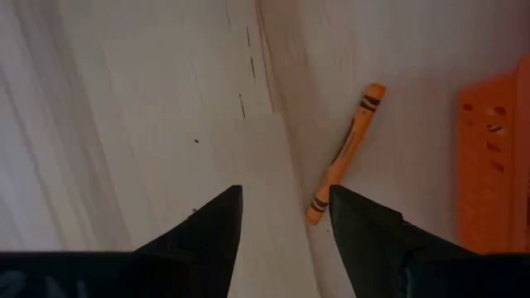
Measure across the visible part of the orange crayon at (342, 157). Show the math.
Physical size ~ 8.4 cm
Opposite edges: (310, 224), (379, 84)
Apparent size = sqrt((379 - 310)**2 + (224 - 84)**2) = 156 px
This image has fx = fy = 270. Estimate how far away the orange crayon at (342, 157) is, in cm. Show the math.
Distance = focal length * physical size / apparent size = 270 * 8.4 / 156 = 14.5 cm
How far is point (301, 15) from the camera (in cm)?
13.4
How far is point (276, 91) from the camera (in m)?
0.143
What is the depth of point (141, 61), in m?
0.149
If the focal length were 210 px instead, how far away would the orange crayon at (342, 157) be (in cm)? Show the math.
Distance = focal length * physical size / apparent size = 210 * 8.4 / 156 = 11.3 cm
